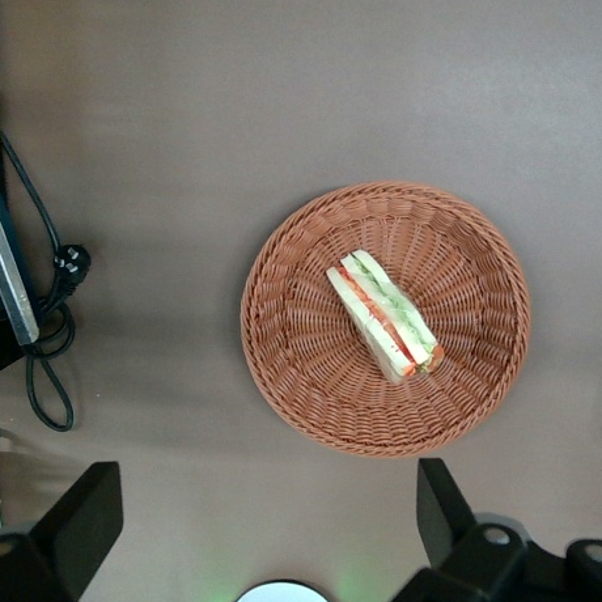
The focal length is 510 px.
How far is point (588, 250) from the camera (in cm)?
54.3
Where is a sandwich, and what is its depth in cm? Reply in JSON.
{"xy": [403, 344], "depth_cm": 45.0}
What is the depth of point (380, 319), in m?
0.469
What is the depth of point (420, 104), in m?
0.507
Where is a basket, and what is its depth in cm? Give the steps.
Pixel: (441, 251)
Opposite edges: (241, 319), (529, 319)
Size in the image = 529 − 241 = 288 px
Real size ≈ 29.0 cm
Distance = focal length × real size ÷ size in the image = 510 × 29.0 ÷ 288 = 51.4 cm
